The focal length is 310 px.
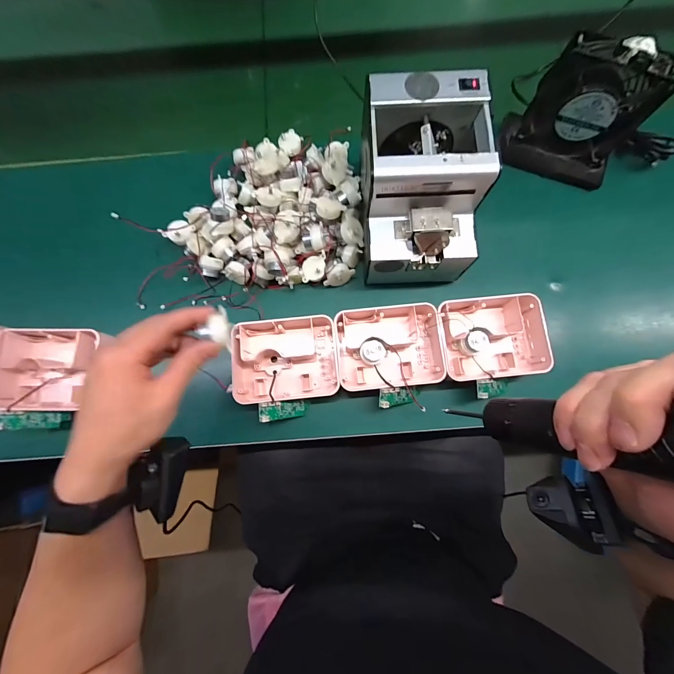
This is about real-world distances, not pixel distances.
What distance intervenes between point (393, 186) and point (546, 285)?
0.874 feet

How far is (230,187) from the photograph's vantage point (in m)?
0.43

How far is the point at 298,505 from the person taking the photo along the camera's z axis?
434mm

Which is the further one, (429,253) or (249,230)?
(249,230)

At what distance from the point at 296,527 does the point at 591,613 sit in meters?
0.42

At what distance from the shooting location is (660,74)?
330 mm

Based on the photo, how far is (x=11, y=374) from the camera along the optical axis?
1.264 feet

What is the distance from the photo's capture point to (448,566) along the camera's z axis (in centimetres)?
39.5

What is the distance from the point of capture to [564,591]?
45.4 cm

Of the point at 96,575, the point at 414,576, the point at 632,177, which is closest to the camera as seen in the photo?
the point at 96,575

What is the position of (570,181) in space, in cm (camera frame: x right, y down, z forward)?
(33.3, -22.2, 44.0)

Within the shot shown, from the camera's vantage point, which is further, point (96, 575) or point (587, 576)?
point (587, 576)

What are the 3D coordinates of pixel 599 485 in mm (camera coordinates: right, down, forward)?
(176, 100, 207)

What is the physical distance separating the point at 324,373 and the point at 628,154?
0.56 m

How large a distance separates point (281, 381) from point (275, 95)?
47.2cm

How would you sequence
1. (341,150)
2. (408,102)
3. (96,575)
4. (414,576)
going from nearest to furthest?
(96,575) → (408,102) → (414,576) → (341,150)

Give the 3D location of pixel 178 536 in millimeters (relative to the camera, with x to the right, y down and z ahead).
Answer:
(-313, 395, 609)

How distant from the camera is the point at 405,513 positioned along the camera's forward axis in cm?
42.6

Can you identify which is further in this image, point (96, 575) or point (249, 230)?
point (249, 230)

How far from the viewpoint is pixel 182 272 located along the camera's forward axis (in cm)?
41.3

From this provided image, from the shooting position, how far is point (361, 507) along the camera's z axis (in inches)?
16.83

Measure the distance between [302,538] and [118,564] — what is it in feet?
0.73

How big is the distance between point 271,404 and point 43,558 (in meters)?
0.22
